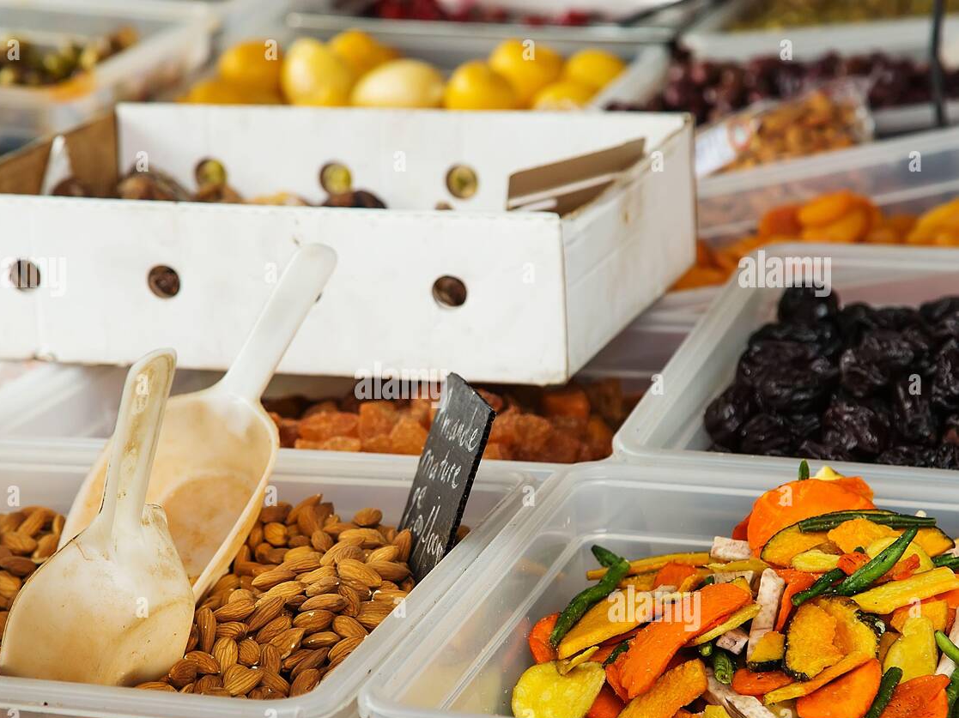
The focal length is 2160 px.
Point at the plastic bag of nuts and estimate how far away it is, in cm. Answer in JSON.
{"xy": [787, 127], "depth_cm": 182.1}
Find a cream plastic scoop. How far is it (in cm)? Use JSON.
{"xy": [223, 437], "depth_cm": 122.3}
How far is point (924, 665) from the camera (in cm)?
104.1
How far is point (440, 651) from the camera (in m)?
1.044
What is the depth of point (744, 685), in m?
1.044
